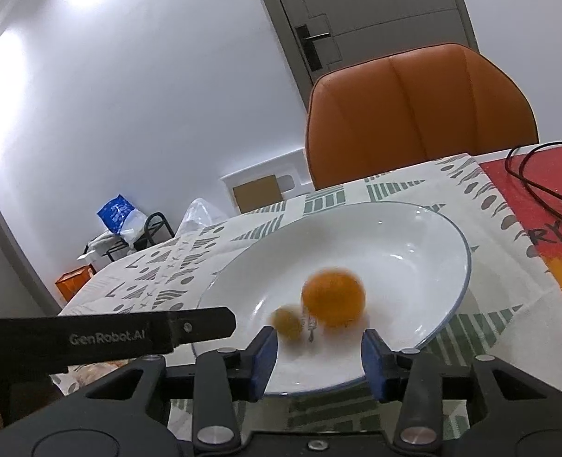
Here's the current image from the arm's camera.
Of point (36, 201) and point (230, 121), which is a longer way from the camera?
Options: point (230, 121) | point (36, 201)
point (36, 201)
Can you tell how far point (109, 164) is from the camera?
Options: 1.90m | 0.90m
1.90m
Next, the distance between point (230, 121) and point (109, 164).
Options: 1.20m | 0.83m | 0.58m
0.83m
What is the depth value of point (41, 295)?
Options: 2.28m | 3.20m | 4.49m
2.28m
what is distance between point (41, 295) and point (354, 106)
Options: 2.76m | 1.32m
2.76m
checking depth order, point (354, 106) or point (188, 214) nearer the camera?
Options: point (188, 214) | point (354, 106)
point (354, 106)
Please report the distance between the lens and point (473, 149).
Options: 0.95m | 0.62m | 1.47m
0.62m
